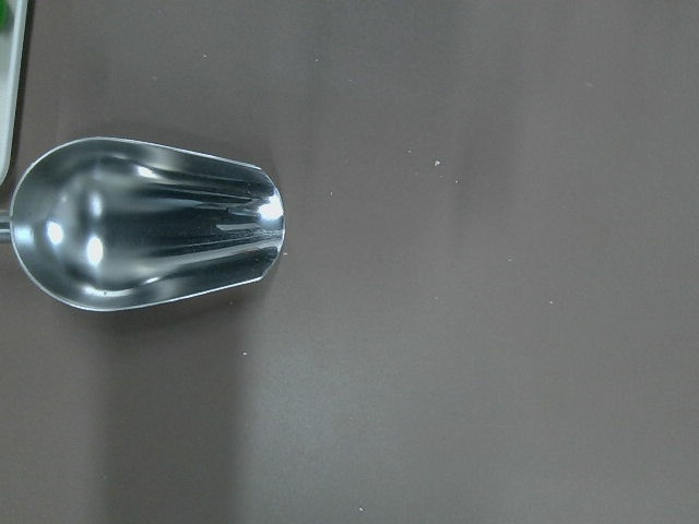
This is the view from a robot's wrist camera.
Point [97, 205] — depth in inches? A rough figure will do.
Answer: roughly 11 inches
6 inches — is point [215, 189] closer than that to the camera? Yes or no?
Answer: no
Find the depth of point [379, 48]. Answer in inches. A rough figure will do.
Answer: roughly 12 inches
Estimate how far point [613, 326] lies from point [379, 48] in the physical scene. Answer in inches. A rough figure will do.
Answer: roughly 9 inches
